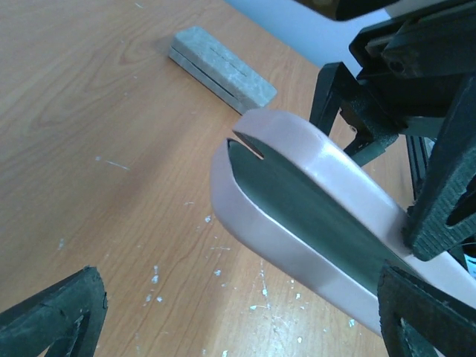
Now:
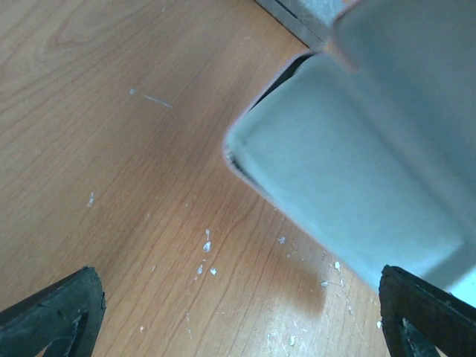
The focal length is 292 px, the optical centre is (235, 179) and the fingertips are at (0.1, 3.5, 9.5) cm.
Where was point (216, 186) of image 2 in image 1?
[164, 231]
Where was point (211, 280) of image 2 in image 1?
[157, 306]
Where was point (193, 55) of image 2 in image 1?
[149, 128]
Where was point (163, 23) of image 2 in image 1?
[125, 104]
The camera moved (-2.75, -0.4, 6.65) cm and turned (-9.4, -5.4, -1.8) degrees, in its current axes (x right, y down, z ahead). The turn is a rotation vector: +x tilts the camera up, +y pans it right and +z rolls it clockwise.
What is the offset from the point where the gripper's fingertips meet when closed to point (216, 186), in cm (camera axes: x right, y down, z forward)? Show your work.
In image 1: (164, 231)
Lens distortion: small
With the camera's turn undone = (164, 231) rotated by (9.4, 5.4, 1.8) degrees = (193, 180)
Shift in x = 193 − 216 = -23 px
Pixels from centre = 193 − 235 = -42 px
Depth = (focal length × move right − pixels from centre × move ahead) / shift = (292 × (-2.75) − (-42) × 6.65) / (-23) = (-803 − (-279.3)) / (-23) = -523.7 / (-23) = 22.8 cm
Right of the camera = (x − centre x) × depth / focal length = (216 − 235) × 22.8 / 292 = -1.5 cm
Down from the camera = (y − centre y) × depth / focal length = (186 − 179) × 22.8 / 292 = 0.5 cm
Offset = (right, down, depth) − fingertips = (-1.5, 0.5, 22.8) − (0.1, 3.5, 9.5) = (-1.6, -3.0, 13.3) cm
If I closed now, would that point be between the fingertips? no
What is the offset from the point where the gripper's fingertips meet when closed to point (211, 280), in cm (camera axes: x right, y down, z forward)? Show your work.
In image 1: (157, 306)
Lens distortion: small
With the camera's turn undone = (157, 306) rotated by (9.4, 5.4, 1.8) degrees = (186, 249)
Shift in y = 249 − 280 = -31 px
Pixels from centre = 249 − 179 = 70 px
Depth = (focal length × move down − pixels from centre × move ahead) / shift = (292 × (-0.4) − 70 × 6.65) / (-31) = (-116.8 − 465.5) / (-31) = -582.3 / (-31) = 18.8 cm
Right of the camera = (x − centre x) × depth / focal length = (211 − 235) × 18.8 / 292 = -1.5 cm
Down from the camera = (y − centre y) × depth / focal length = (280 − 179) × 18.8 / 292 = 6.5 cm
Offset = (right, down, depth) − fingertips = (-1.5, 6.5, 18.8) − (0.1, 3.5, 9.5) = (-1.6, 3.0, 9.3) cm
If I closed now, would that point be between the fingertips? no
